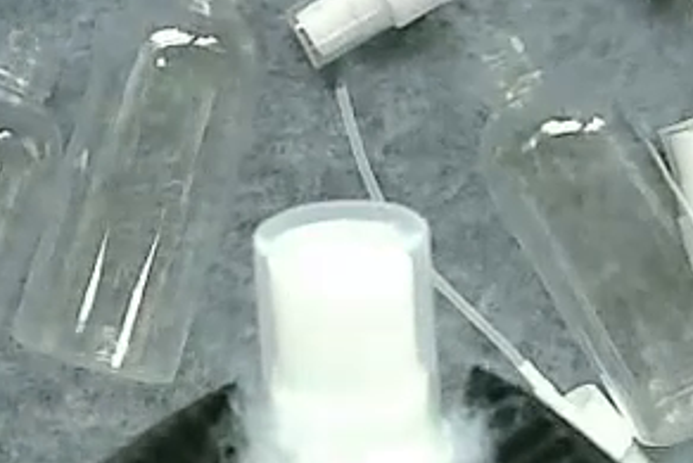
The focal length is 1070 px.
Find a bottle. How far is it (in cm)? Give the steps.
Position in the image: (124, 255)
Opposite edges: (102, 138), (234, 180)
Size in the image = sqrt((234 - 102)**2 + (180 - 138)**2) = 139 px
Actual size ~ 3.8 cm
Depth = focal length * actual size / size in the image = 1070 * 3.8 / 139 = 29.3 cm
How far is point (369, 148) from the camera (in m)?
0.296
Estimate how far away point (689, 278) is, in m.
0.299
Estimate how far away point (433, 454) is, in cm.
11.4
